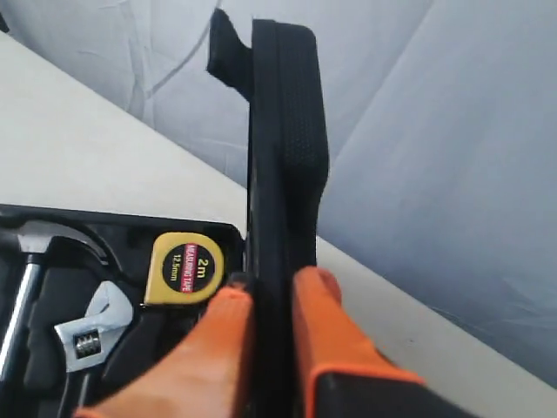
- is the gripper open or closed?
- closed around a black object
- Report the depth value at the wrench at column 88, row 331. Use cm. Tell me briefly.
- Around 29.6 cm.
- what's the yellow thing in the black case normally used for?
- measuring lengths
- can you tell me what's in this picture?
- an orange-tipped gripper is around a long black object, next to a black tool case with a hammer, a wrench and a yellow measuring tape, on a pale surface with light grey fabric behind it.
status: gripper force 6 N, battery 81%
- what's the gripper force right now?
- the gripper force is 6 N.
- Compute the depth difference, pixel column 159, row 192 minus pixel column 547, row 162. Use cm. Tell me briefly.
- About 7.8 cm further away.
